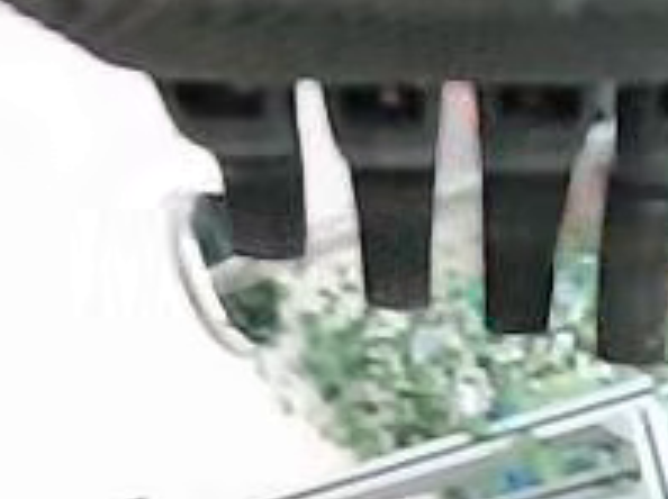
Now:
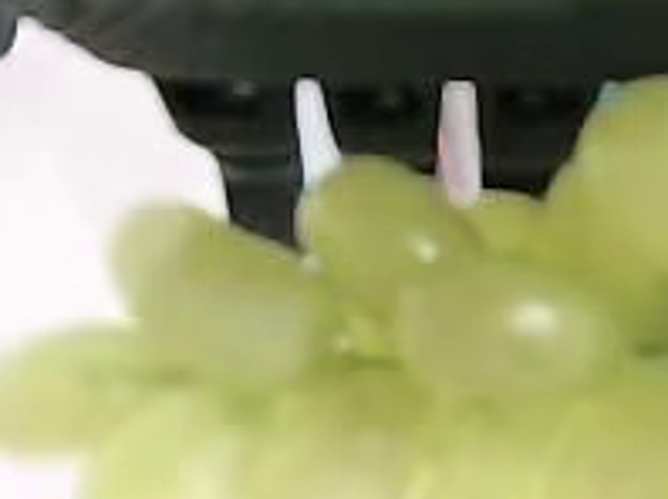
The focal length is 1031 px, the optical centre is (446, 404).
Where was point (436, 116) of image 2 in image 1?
on the gripper
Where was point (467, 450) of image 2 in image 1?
out of view
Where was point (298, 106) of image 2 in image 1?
on the gripper
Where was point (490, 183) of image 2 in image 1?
on the gripper
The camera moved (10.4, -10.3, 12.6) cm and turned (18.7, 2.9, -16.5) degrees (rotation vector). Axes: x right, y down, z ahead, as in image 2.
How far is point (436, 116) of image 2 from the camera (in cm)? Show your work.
Match in image 1: it moves with the camera, so can't triangulate
Depth ~ 10.3 cm
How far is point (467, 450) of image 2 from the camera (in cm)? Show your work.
Match in image 1: out of view, so can't triangulate
Depth ~ 10.5 cm
